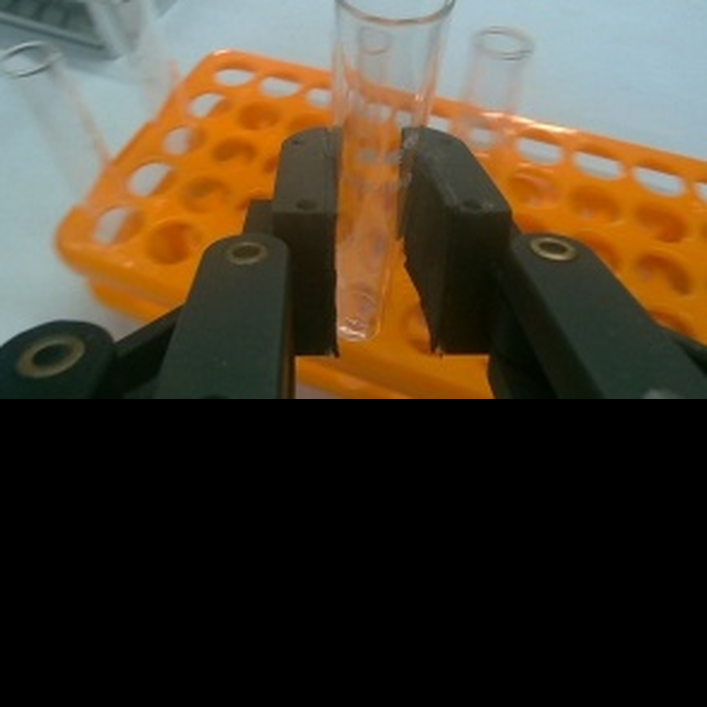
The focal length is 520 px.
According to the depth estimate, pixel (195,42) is 32.7 centimetres from the camera.
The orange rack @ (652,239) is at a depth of 19.3 centimetres.
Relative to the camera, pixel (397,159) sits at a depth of 8.9 centimetres.
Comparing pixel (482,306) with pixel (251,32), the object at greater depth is pixel (251,32).
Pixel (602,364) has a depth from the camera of 5.6 centimetres.
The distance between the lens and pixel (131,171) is 19.4 centimetres.
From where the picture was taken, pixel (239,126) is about 21.1 centimetres away.
